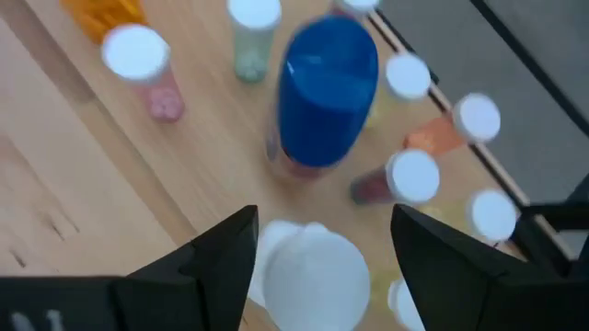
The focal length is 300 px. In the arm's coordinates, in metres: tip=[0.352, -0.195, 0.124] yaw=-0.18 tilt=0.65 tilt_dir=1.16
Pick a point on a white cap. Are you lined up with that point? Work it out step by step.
White cap: pixel (411, 166)
Going straight down, the gripper lands at: (323, 219)
Error right in the image ≈ 0.052 m
Error up in the image ≈ 0.029 m
Image right, in the arm's axes = (cos(yaw), sin(yaw)) = (cos(-0.18), sin(-0.18)) = (0.984, -0.179)
Image up, in the arm's axes = (-sin(yaw), cos(yaw)) = (0.179, 0.984)
Move = error right × image right + error up × image up = 0.052 × (0.984, -0.179) + 0.029 × (0.179, 0.984) = (0.056, 0.019) m
Goal = tip + move = (0.352, -0.195) + (0.056, 0.019) = (0.408, -0.176) m
Distance to move = √(0.056² + 0.019²) = 0.059 m
Lined up (within 0.02 m)? 0.059 ≥ 0.02, so no
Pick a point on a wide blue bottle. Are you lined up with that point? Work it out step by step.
Wide blue bottle: pixel (329, 63)
Going straight down, the gripper lands at: (323, 219)
Error right in the image ≈ 0.001 m
Error up in the image ≈ 0.058 m
Image right, in the arm's axes = (cos(yaw), sin(yaw)) = (cos(-0.18), sin(-0.18)) = (0.984, -0.179)
Image up, in the arm's axes = (-sin(yaw), cos(yaw)) = (0.179, 0.984)
Move = error right × image right + error up × image up = 0.001 × (0.984, -0.179) + 0.058 × (0.179, 0.984) = (0.011, 0.057) m
Goal = tip + move = (0.352, -0.195) + (0.011, 0.057) = (0.363, -0.138) m
Distance to move = √(0.011² + 0.057²) = 0.058 m
Lined up (within 0.02 m)? 0.058 ≥ 0.02, so no
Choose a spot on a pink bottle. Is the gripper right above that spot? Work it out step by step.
Pink bottle: pixel (135, 50)
Going straight down, the gripper lands at: (323, 219)
Error right in the image ≈ -0.081 m
Error up in the image ≈ 0.074 m
Image right, in the arm's axes = (cos(yaw), sin(yaw)) = (cos(-0.18), sin(-0.18)) = (0.984, -0.179)
Image up, in the arm's axes = (-sin(yaw), cos(yaw)) = (0.179, 0.984)
Move = error right × image right + error up × image up = -0.081 × (0.984, -0.179) + 0.074 × (0.179, 0.984) = (-0.066, 0.087) m
Goal = tip + move = (0.352, -0.195) + (-0.066, 0.087) = (0.286, -0.108) m
Distance to move = √((-0.066)² + 0.087²) = 0.109 m
Lined up (within 0.02 m)? 0.109 ≥ 0.02, so no
